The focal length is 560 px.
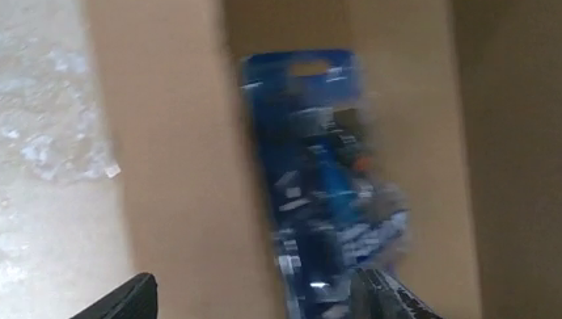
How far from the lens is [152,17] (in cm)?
18.4

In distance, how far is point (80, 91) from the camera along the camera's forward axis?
323 mm

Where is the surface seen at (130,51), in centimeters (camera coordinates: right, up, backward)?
(-5.1, 3.6, -19.2)

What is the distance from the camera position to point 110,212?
31.9 cm

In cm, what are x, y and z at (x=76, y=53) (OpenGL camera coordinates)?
(-11.6, 6.0, -32.5)

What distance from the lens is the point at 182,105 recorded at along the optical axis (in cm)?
18.3

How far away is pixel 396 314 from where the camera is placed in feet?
0.35

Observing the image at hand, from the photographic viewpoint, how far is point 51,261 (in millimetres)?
307

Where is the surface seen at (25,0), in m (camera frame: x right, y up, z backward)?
(-0.143, 0.088, -0.320)

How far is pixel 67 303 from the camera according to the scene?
30.7 cm

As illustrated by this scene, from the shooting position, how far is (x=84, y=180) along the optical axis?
1.042 feet

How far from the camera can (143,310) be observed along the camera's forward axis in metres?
0.13
